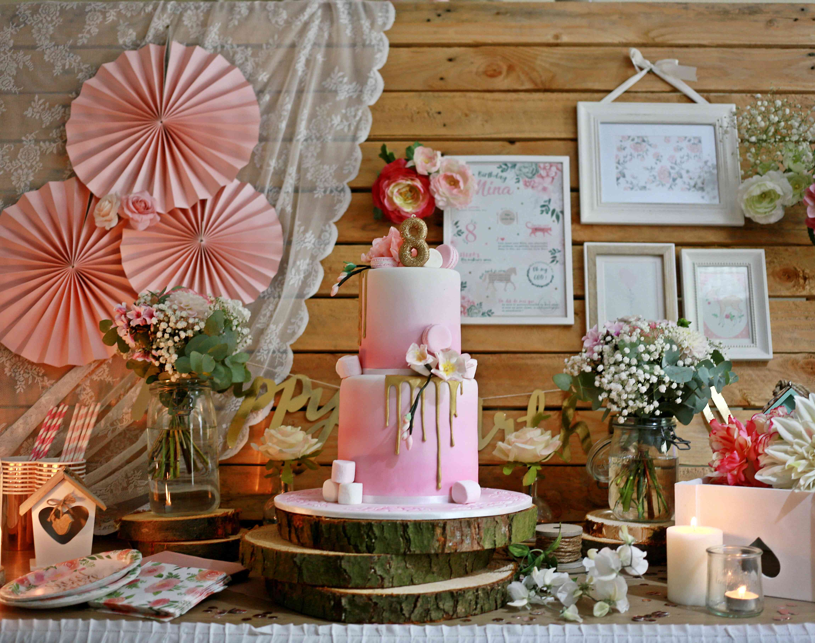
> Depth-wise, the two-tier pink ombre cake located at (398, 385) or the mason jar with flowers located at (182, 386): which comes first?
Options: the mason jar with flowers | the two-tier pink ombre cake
the two-tier pink ombre cake
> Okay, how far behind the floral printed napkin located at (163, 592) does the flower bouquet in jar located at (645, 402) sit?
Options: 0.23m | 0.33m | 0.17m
0.17m
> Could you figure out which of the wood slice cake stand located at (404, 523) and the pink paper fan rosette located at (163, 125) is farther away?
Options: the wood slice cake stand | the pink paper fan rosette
the pink paper fan rosette
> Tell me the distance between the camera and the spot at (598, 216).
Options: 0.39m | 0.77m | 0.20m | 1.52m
1.52m
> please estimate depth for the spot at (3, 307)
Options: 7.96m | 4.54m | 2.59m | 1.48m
1.48m
